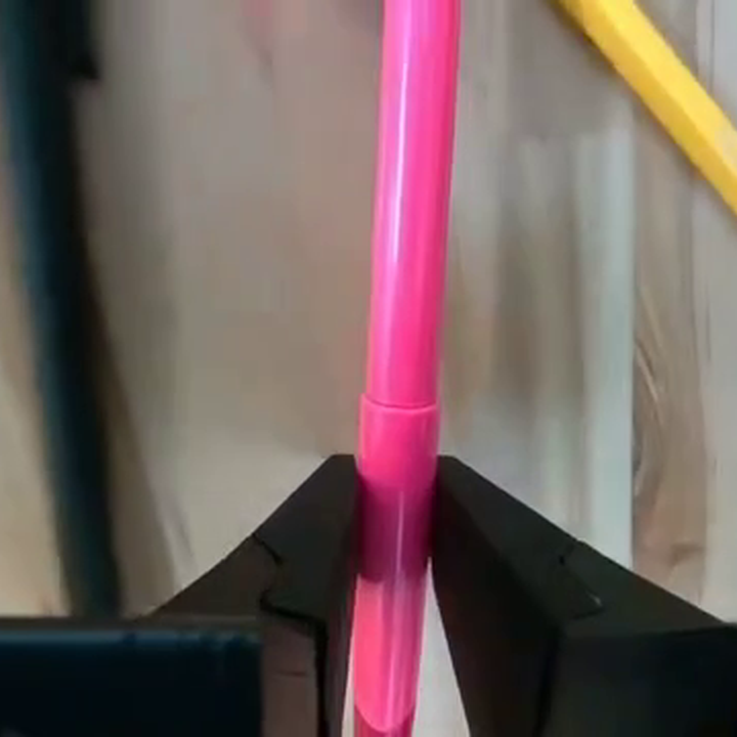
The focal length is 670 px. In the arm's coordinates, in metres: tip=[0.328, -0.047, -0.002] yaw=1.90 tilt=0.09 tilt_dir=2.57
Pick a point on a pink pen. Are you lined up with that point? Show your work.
Pink pen: at (389, 389)
Where the gripper would land: (403, 489)
Gap right in the image ~ -0.004 m
Gap up in the image ~ 0.022 m
Image right, in the arm's axes = (cos(yaw), sin(yaw)) = (cos(1.90), sin(1.90)) = (-0.323, 0.946)
Image up, in the arm's axes = (-sin(yaw), cos(yaw)) = (-0.946, -0.323)
Move = gap right * image right + gap up * image up = -0.004 * (-0.323, 0.946) + 0.022 * (-0.946, -0.323) = (-0.020, -0.011) m
New position = tip + move = (0.328, -0.047) + (-0.020, -0.011) = (0.308, -0.058) m
Distance to move = sqrt((-0.020)**2 + (-0.011)**2) = 0.023 m
Lined up (within 0.02 m)? 0.023 >= 0.02, so no
